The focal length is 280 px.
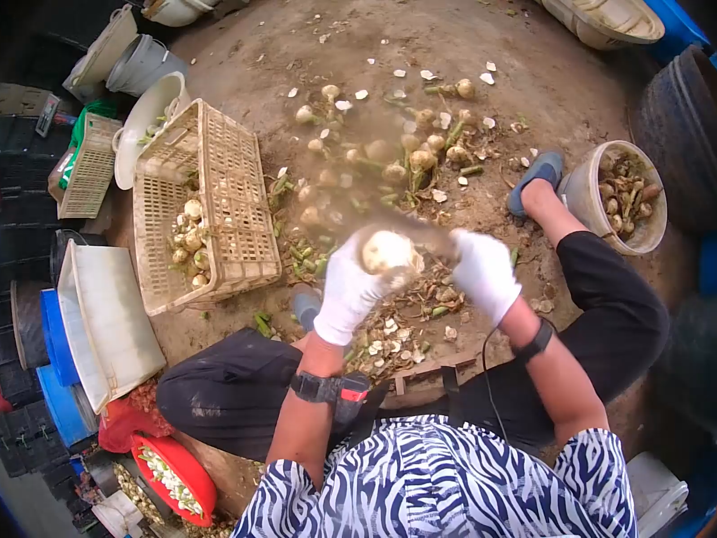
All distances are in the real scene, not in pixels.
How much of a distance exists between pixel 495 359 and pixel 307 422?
0.536m

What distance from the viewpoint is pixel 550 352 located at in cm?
28.3

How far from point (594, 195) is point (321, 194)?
0.671m

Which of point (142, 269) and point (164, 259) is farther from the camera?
point (164, 259)

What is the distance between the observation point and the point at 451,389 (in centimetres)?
43.9

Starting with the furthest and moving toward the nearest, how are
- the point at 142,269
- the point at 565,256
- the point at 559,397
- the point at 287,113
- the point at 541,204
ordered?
the point at 287,113 → the point at 142,269 → the point at 541,204 → the point at 565,256 → the point at 559,397

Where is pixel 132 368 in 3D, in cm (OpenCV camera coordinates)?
(-92.3, 38.3, 78.5)

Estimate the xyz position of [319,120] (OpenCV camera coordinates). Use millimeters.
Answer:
(-117, -441, 730)

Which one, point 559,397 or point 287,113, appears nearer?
point 559,397

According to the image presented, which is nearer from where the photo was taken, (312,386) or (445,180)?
(312,386)

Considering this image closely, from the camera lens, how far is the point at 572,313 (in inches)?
23.09

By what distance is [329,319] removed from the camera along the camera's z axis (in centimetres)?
32.9

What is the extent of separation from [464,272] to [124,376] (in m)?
1.257

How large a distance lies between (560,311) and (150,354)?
1436mm

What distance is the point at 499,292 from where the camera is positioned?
0.316 metres

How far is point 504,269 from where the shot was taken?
13.05 inches

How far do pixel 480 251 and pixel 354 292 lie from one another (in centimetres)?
16.7

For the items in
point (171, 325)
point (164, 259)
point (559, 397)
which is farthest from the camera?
point (171, 325)

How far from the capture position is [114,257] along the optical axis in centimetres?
88.9

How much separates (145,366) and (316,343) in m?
1.026

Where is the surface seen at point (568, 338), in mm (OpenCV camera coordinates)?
(377, 119, 380)

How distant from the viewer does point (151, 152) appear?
2.088 ft

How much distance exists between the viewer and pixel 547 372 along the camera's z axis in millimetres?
276
